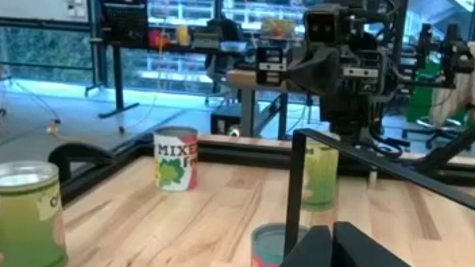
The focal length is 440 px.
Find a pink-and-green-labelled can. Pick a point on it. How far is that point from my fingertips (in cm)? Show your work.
Where the fingertips would meet: at (329, 242), depth ≈ 11.0 cm
Pink-and-green-labelled can: at (174, 139), depth ≈ 63.7 cm
Ahead = object depth - fingertip depth = 63.7 - 11.0 = 52.7 cm
Right of the fingertips ≈ -17.7 cm
Down from the fingertips ≈ -5.8 cm
Straight-line distance = √(ahead² + right² + down²) = √(52.7² + (-17.7)² + (-5.8)²) = 55.9 cm
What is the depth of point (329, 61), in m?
0.565
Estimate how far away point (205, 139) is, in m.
0.860
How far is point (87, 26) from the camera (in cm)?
489.6
